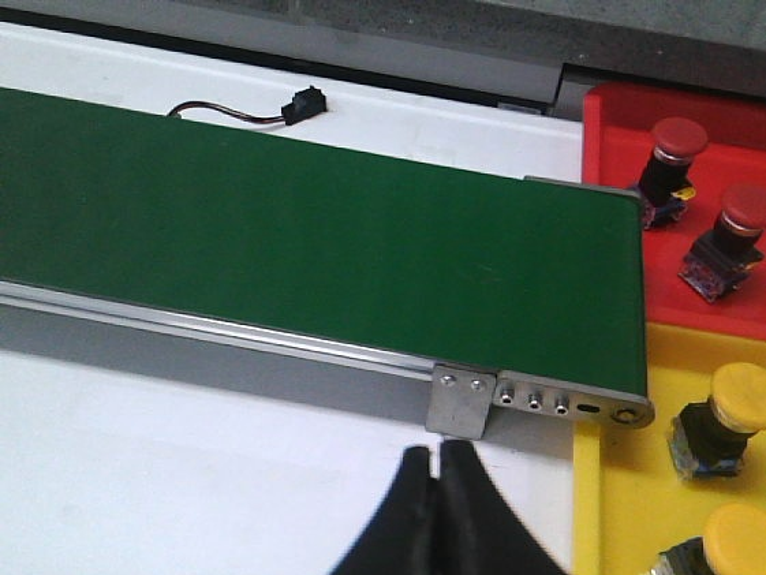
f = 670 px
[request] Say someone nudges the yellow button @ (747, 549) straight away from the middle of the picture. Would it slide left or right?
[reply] Right.
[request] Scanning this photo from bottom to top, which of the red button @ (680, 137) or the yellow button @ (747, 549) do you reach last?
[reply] The red button.
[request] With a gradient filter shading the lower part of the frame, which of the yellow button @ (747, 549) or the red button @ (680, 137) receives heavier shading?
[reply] The yellow button.
